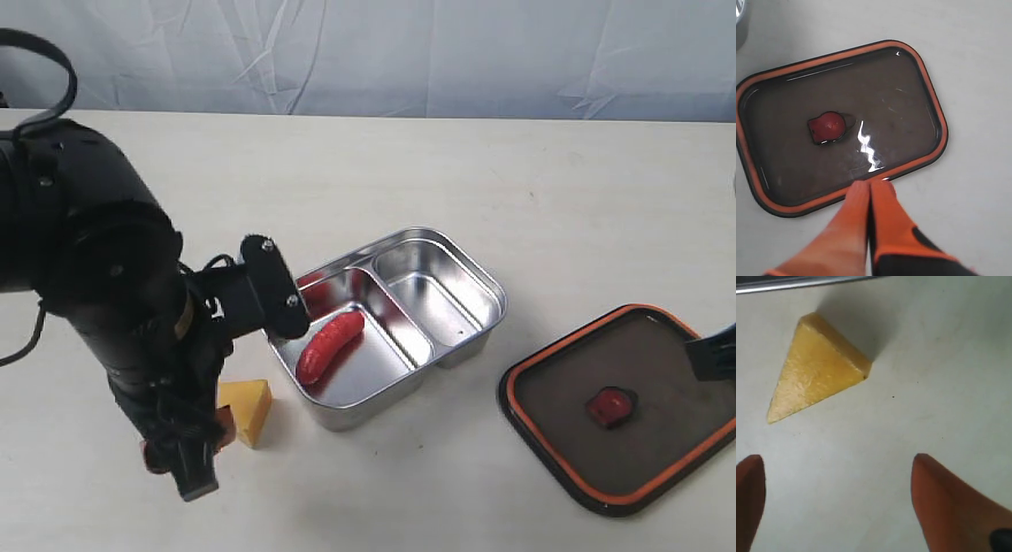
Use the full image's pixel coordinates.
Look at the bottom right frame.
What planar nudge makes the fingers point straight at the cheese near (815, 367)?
left 12mm / up 34mm
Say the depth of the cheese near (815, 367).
157mm
